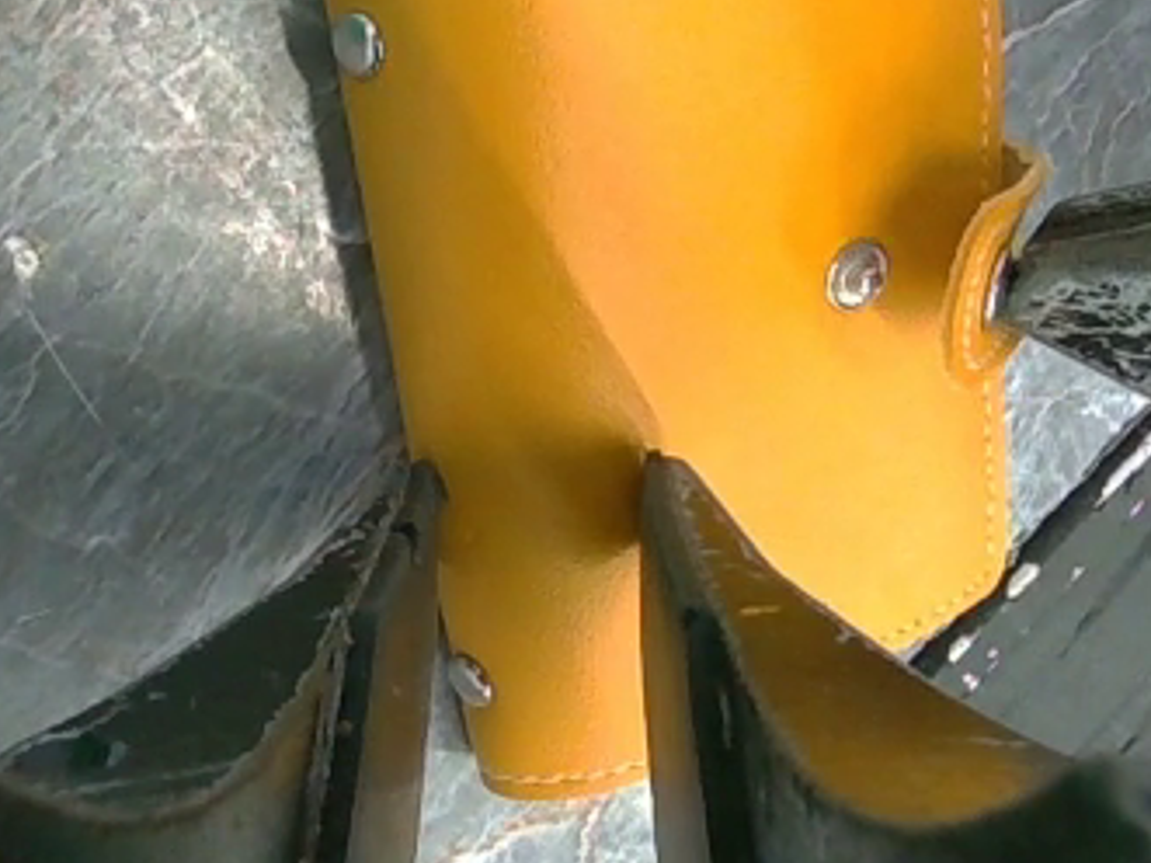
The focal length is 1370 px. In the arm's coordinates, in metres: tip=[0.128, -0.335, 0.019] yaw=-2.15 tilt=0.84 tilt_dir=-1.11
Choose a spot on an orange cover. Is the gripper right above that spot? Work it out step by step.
Orange cover: pixel (697, 50)
Spot straight below the gripper: (534, 504)
Offset right in the picture ≈ 0.013 m
Offset up in the picture ≈ 0.049 m
Picture right, in the arm's axes = (cos(yaw), sin(yaw)) = (cos(-2.15), sin(-2.15)) = (-0.547, -0.837)
Picture up, in the arm's axes = (-sin(yaw), cos(yaw)) = (0.837, -0.547)
Move = offset right × picture right + offset up × picture up = 0.013 × (-0.547, -0.837) + 0.049 × (0.837, -0.547) = (0.034, -0.038) m
Target = tip + move = (0.128, -0.335) + (0.034, -0.038) = (0.162, -0.373) m
Distance to move = √(0.034² + (-0.038)²) = 0.051 m
Lined up (within 0.02 m)? 0.051 ≥ 0.02, so no
